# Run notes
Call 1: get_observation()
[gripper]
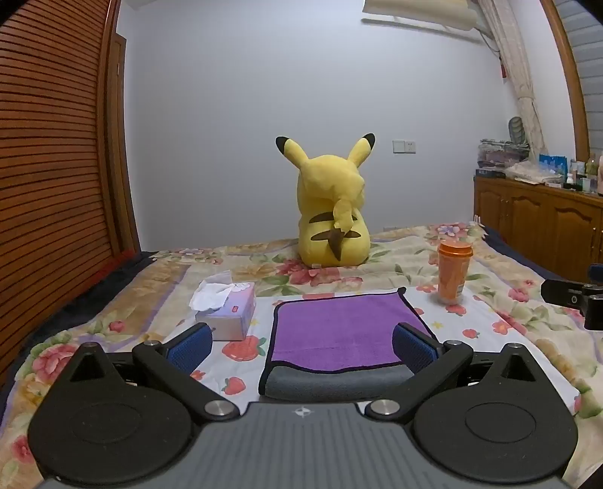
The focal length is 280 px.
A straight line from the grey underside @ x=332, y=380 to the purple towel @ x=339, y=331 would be 15.4 cm long.
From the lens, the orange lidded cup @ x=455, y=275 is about 53.3 cm away.
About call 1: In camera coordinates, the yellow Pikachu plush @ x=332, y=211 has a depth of 84.3 cm.
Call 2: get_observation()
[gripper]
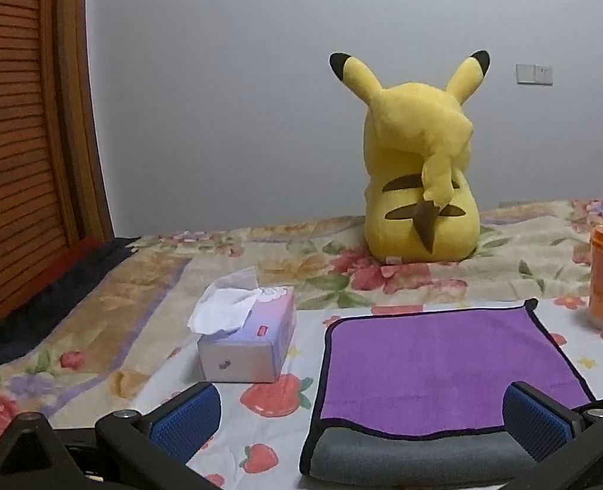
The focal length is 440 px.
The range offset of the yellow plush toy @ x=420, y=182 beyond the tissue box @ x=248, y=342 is 32.6 cm.
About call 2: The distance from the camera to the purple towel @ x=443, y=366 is 46.4 cm.
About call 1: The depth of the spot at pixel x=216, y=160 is 170.6 cm.
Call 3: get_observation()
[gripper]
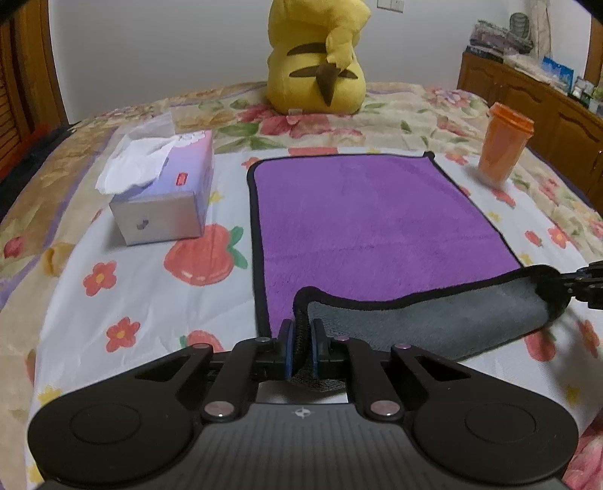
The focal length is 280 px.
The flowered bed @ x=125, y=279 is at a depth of 22.2 cm.
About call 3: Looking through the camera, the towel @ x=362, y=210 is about 29.6 cm away.
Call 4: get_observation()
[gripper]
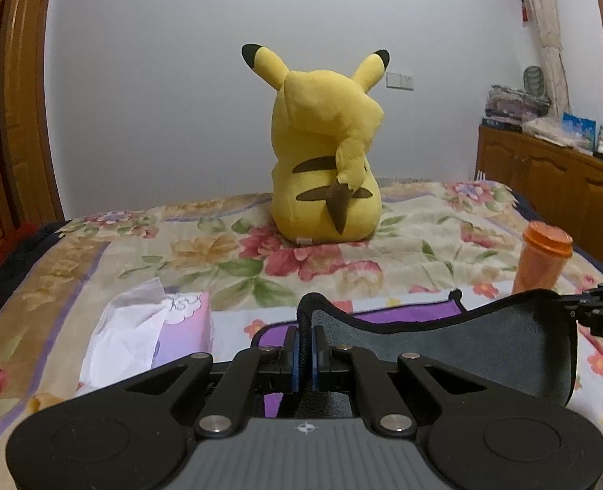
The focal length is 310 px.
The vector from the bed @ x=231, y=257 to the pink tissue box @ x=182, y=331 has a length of 31.2 cm.
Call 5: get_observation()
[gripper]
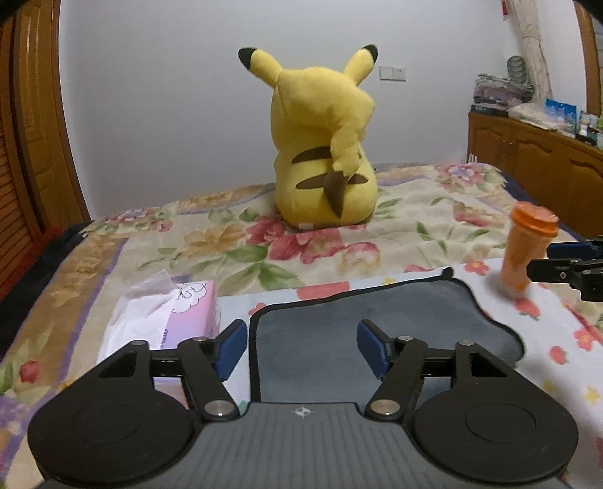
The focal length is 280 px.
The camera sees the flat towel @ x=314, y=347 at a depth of 29.2 cm.
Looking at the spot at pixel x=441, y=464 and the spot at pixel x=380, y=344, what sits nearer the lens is the spot at pixel x=441, y=464.
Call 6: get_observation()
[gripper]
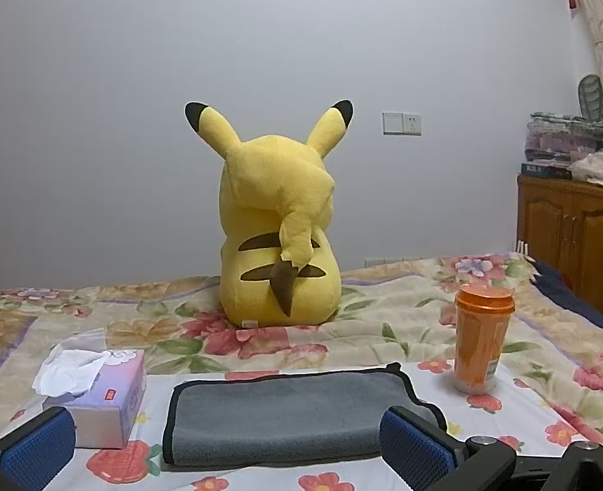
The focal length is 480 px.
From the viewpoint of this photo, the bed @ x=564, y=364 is 68.4 cm away.
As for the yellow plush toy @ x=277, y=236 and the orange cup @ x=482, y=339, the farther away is the yellow plush toy.
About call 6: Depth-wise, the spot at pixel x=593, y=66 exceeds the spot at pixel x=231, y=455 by 137.3 cm.
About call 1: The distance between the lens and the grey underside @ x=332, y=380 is 35.2 cm.
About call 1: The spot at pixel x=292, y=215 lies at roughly 184.6 cm from the camera.
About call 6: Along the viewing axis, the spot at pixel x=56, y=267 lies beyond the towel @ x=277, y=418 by 124.2 cm.
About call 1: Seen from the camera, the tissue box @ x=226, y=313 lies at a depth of 48.5 cm.
